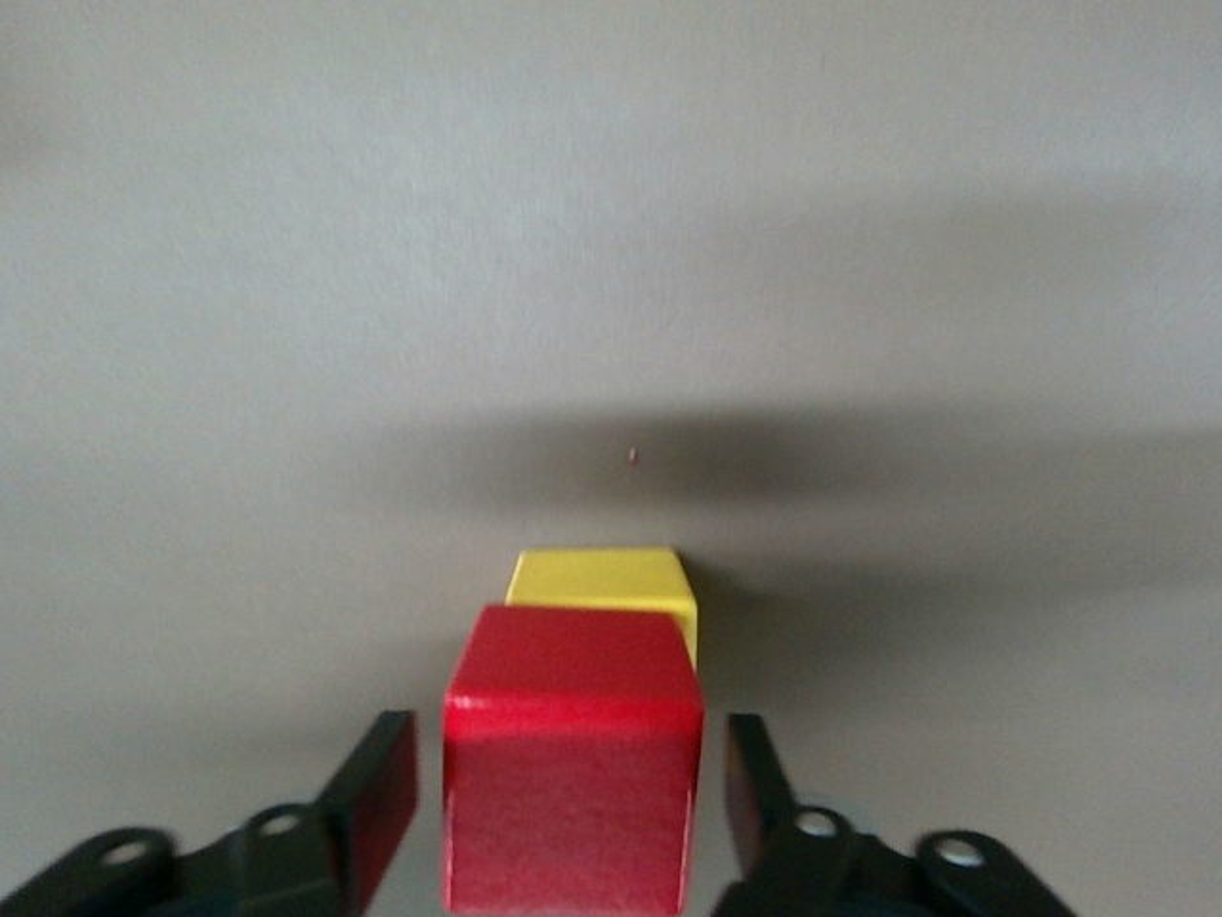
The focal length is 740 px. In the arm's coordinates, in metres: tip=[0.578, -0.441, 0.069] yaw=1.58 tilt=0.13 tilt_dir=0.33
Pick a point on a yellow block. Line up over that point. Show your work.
Yellow block: at (569, 577)
Going straight down, the gripper lands at: (570, 746)
Gap right in the picture ≈ -0.001 m
Gap up in the picture ≈ 0.020 m
Picture right, in the arm's axes = (cos(yaw), sin(yaw)) = (cos(1.58), sin(1.58)) = (-0.009, 1.000)
Picture up, in the arm's axes = (-sin(yaw), cos(yaw)) = (-1.000, -0.009)
Move = gap right * picture right + gap up * picture up = -0.001 * (-0.009, 1.000) + 0.020 * (-1.000, -0.009) = (-0.020, -0.001) m
New position = tip + move = (0.578, -0.441) + (-0.020, -0.001) = (0.558, -0.442) m
Distance to move = sqrt((-0.020)^2 + (-0.001)^2) = 0.02002 m
Lined up already (within 0.02 m)? 0.02002 >= 0.02, so no
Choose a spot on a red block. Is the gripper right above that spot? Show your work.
Red block: at (575, 707)
Going straight down, the gripper lands at: (570, 746)
Gap right in the picture ≈ 0.002 m
Gap up in the picture ≈ 0.022 m
Picture right, in the arm's axes = (cos(yaw), sin(yaw)) = (cos(1.58), sin(1.58)) = (-0.009, 1.000)
Picture up, in the arm's axes = (-sin(yaw), cos(yaw)) = (-1.000, -0.009)
Move = gap right * picture right + gap up * picture up = 0.002 * (-0.009, 1.000) + 0.022 * (-1.000, -0.009) = (-0.022, 0.002) m
New position = tip + move = (0.578, -0.441) + (-0.022, 0.002) = (0.556, -0.439) m
Distance to move = sqrt((-0.022)^2 + 0.002^2) = 0.022 m
Lined up (within 0.02 m)? 0.022 >= 0.02, so no
